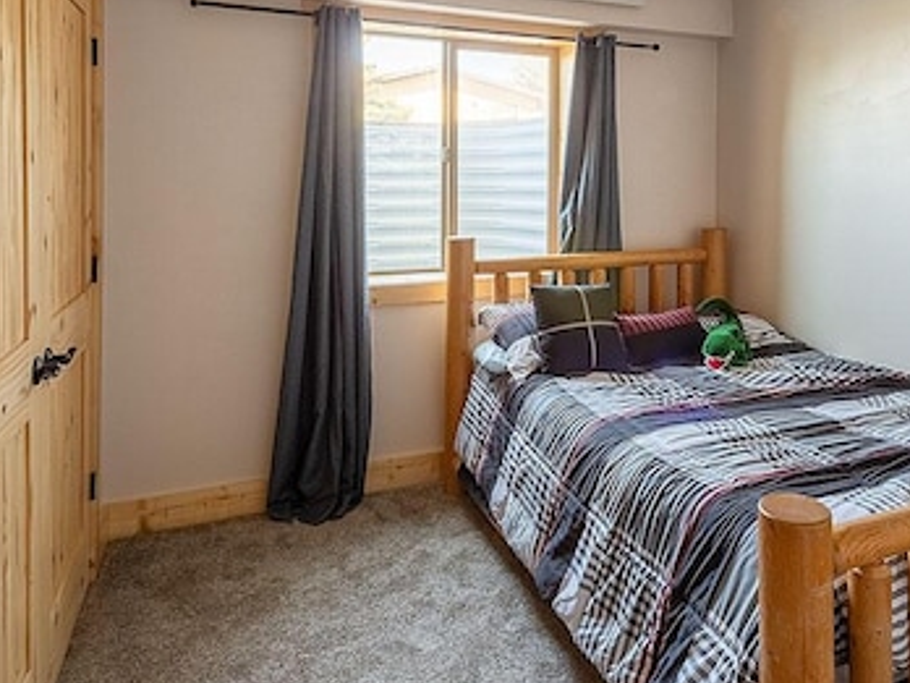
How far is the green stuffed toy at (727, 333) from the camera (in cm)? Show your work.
Edges: (721, 297), (721, 369)
True span ~ 29.3 cm
Span in pixels = 369 - 297 = 72 px
Focal length ~ 740 px
Depth = focal length * true span / span in pixels = 740 * 29.3 / 72 = 301.1 cm
